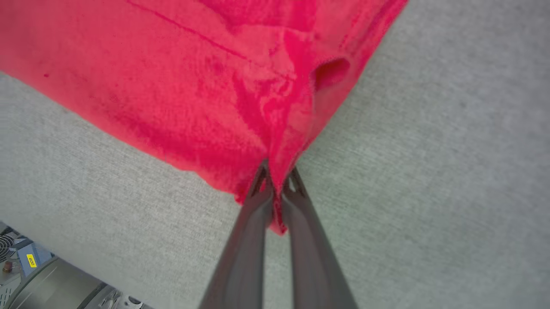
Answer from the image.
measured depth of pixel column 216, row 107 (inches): 4.0
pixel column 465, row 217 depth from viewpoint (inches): 4.1
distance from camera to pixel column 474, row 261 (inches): 4.3
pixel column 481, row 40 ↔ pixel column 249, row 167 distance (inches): 4.8
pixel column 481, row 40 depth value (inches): 3.5
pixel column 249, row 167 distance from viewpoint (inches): 4.1
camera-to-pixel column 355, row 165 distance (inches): 4.1
